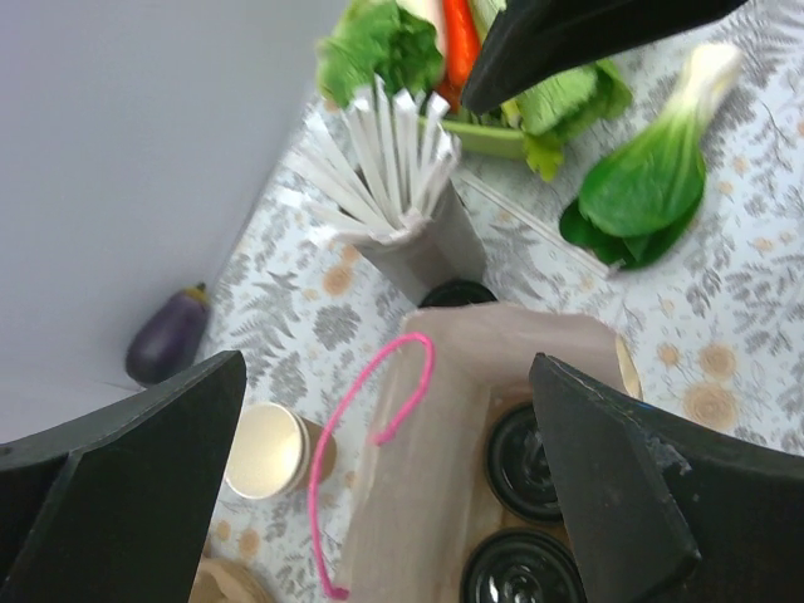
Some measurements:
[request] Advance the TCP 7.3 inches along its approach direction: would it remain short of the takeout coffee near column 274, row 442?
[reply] No
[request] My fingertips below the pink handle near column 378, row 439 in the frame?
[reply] No
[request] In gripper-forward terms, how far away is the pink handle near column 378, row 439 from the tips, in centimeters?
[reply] 3.0 centimeters
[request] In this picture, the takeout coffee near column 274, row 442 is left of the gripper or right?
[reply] Left
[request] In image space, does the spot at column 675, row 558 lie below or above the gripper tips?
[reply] Below
